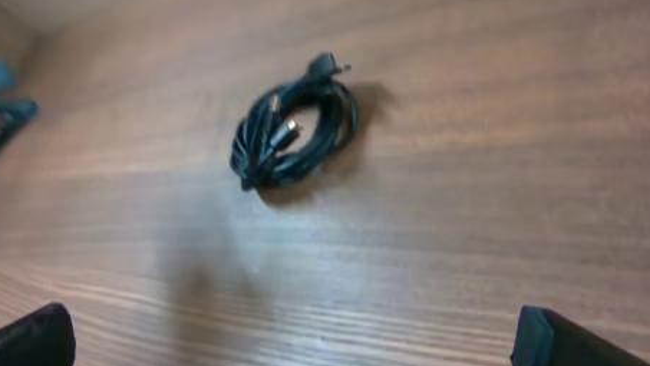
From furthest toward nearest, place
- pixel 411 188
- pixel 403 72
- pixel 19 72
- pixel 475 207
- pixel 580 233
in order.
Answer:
1. pixel 19 72
2. pixel 403 72
3. pixel 411 188
4. pixel 475 207
5. pixel 580 233

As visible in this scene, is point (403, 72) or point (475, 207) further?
point (403, 72)

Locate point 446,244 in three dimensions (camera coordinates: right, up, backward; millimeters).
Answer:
(82, -41, -322)

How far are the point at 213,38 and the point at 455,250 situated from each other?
0.436 meters

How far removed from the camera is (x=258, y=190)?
42.9cm

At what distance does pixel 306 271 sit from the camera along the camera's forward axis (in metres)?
0.364

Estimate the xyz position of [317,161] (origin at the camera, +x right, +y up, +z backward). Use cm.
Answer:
(-0.6, 1.8, -39.4)

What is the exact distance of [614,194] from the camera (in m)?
0.287

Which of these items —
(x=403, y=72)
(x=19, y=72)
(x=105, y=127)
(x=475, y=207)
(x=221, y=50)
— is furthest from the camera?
(x=19, y=72)

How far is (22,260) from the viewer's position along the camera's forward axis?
22.37 inches

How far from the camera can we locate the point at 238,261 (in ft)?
1.314

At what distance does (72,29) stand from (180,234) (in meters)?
0.662

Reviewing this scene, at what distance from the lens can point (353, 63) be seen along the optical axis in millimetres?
448

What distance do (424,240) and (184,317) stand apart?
216 mm

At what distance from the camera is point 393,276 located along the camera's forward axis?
329 mm

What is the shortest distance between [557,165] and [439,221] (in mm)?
84

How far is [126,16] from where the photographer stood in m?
0.774

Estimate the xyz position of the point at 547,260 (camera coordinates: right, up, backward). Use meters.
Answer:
(0.133, -0.046, -0.288)

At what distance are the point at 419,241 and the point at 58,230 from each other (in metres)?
0.458

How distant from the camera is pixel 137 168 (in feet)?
1.771

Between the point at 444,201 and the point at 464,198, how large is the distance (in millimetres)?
14

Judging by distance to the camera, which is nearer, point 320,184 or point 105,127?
point 320,184

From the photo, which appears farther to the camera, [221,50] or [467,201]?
[221,50]
